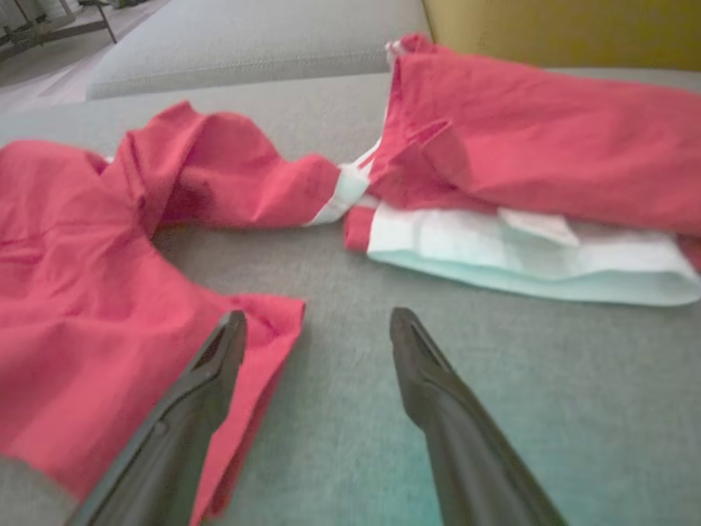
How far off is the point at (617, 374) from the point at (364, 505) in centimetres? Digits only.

10.2

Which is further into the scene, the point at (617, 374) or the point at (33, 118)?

point at (33, 118)

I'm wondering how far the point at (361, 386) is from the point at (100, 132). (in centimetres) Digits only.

31.1

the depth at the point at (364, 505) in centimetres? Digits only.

11.1

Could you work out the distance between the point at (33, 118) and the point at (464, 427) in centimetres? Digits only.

48.1

